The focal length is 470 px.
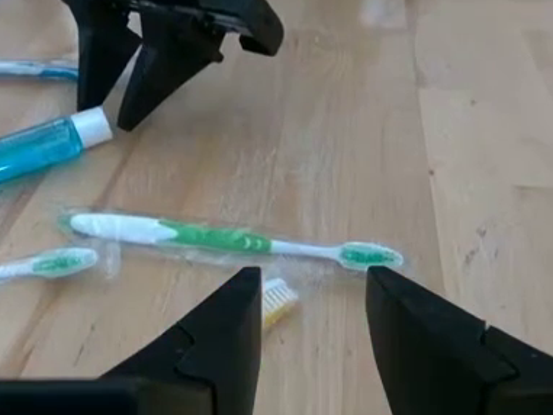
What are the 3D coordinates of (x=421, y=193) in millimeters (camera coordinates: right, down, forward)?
(83, -8, 271)

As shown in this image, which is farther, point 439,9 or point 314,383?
point 439,9

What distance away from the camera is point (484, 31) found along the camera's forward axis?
0.401m

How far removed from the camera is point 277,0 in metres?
0.453

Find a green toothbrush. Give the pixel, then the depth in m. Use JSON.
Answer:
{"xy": [238, 244], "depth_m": 0.242}

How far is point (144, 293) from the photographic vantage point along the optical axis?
8.98 inches

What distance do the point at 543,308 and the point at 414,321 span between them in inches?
6.91

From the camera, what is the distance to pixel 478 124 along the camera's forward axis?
12.37 inches

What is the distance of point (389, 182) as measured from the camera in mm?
278

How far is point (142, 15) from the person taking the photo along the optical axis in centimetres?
27.8

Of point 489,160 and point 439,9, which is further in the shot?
point 439,9

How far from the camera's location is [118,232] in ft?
0.811

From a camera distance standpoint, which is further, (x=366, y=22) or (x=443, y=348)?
(x=366, y=22)

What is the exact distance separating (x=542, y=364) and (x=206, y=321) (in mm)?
48

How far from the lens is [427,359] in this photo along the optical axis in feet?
0.244

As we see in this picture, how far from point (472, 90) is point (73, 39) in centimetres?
33.4

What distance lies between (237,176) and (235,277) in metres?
0.190

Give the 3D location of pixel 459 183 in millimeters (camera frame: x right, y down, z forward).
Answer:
(107, -14, 276)
